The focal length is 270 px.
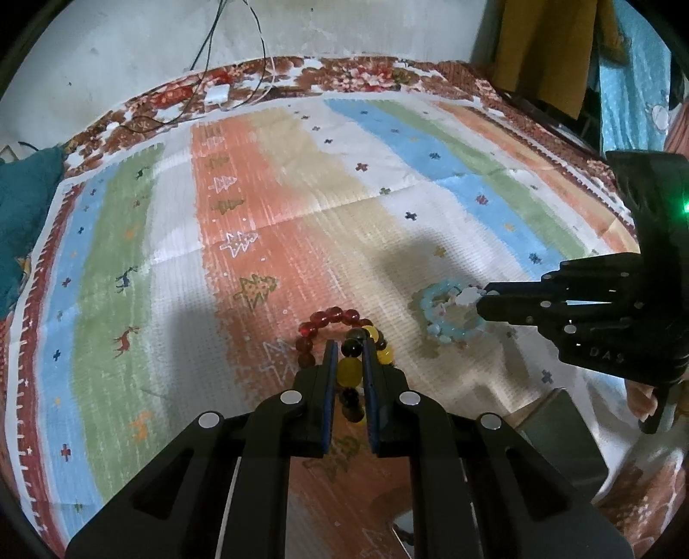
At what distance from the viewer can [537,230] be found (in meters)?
0.325

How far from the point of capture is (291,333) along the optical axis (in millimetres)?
208

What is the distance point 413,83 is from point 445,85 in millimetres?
156

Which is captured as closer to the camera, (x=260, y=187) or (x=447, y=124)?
(x=260, y=187)

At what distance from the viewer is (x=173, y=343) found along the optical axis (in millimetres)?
187

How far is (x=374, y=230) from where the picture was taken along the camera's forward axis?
0.929 ft

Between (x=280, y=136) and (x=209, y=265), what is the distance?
29.7cm

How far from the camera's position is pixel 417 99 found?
631mm

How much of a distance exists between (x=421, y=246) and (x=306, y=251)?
4.76 inches

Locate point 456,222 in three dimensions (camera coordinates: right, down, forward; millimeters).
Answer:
(134, -77, 304)

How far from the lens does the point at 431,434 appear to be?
0.199 ft

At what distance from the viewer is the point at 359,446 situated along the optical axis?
0.526 ft

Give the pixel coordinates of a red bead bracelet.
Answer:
(327, 320)

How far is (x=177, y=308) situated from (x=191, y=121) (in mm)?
515

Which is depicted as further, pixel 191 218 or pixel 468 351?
pixel 191 218

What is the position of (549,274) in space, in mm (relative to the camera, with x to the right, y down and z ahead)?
(141, -7, 147)

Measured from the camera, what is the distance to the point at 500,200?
35.5cm

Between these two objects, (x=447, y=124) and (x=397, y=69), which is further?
(x=397, y=69)

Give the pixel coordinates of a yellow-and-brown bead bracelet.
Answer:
(350, 369)
